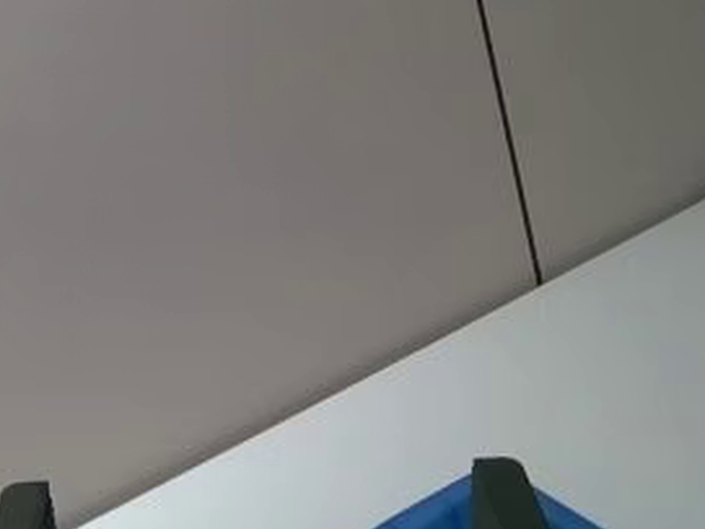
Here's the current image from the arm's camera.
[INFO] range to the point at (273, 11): 22.5 inches
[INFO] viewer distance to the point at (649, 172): 29.5 inches
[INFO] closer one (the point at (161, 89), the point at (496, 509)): the point at (496, 509)
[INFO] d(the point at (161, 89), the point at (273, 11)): 3.1 inches
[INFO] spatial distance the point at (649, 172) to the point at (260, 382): 12.6 inches
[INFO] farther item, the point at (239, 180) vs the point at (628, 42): the point at (628, 42)
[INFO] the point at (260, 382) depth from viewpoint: 24.8 inches
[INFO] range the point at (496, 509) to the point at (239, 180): 16.8 inches
